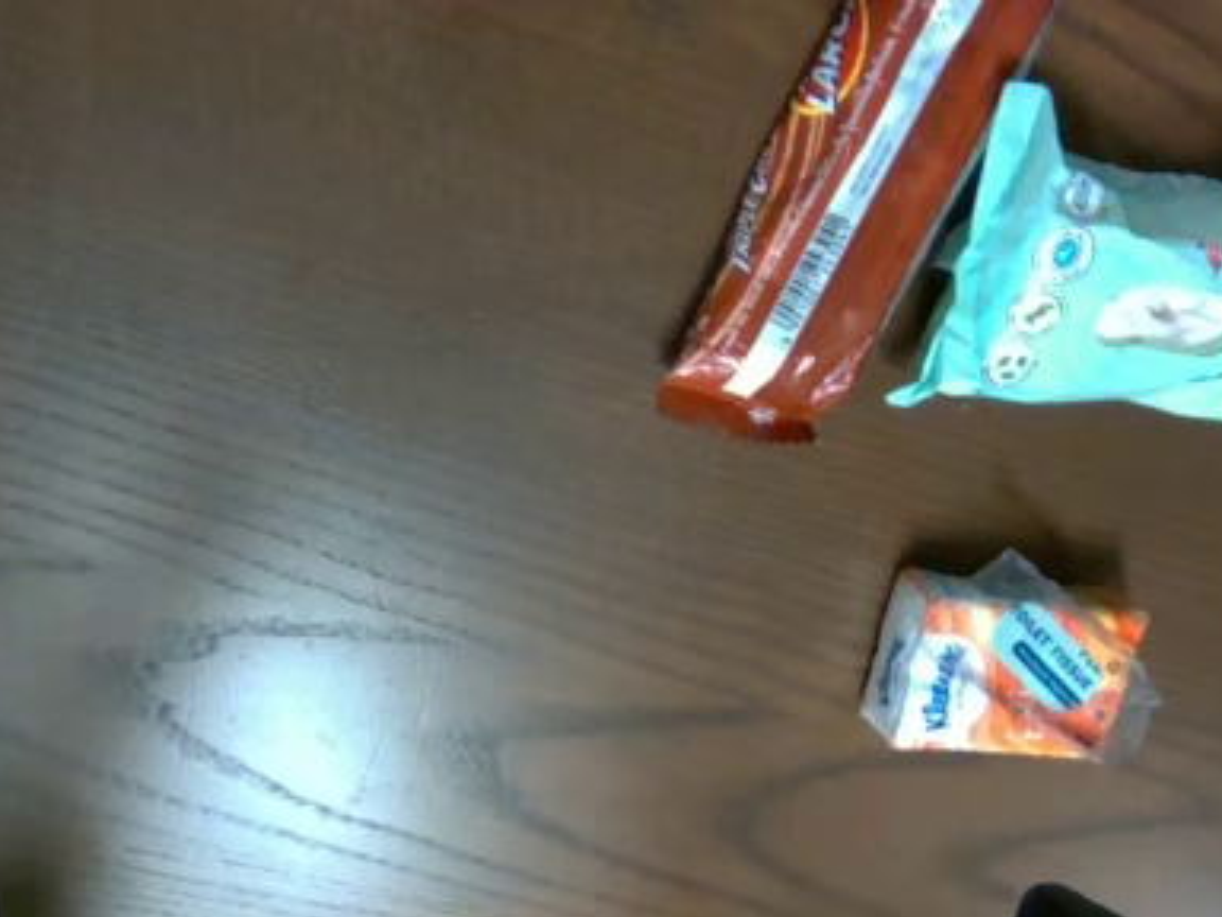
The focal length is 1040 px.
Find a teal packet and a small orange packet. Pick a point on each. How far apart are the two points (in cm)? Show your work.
Teal packet: at (1147, 284), depth ≈ 25.7 cm
Small orange packet: at (1007, 673), depth ≈ 31.4 cm
Offset across the image ≈ 10.3 cm
Depth offset = 31.4 − 25.7 = 5.7 cm
Total distance = √(offset across the image² + depth offset²) = √(10.3² + 5.7²) = 11.8 cm
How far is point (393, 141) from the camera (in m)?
0.27
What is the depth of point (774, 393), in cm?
28.1
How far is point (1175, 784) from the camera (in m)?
0.38
